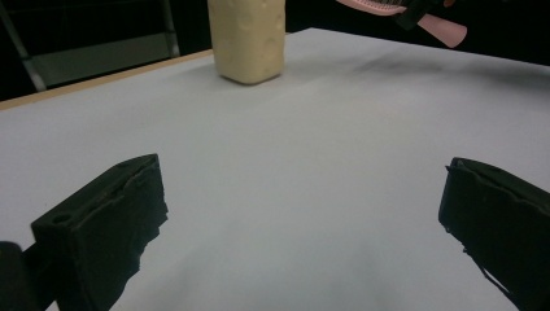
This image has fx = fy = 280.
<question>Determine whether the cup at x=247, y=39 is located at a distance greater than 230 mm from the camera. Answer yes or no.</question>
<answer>yes</answer>
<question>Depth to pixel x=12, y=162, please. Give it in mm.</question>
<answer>251</answer>
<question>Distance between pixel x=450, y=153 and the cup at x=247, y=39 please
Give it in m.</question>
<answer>0.264</answer>
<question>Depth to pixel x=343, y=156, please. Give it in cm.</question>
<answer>25.6</answer>
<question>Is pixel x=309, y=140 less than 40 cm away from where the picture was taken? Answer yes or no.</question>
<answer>yes</answer>
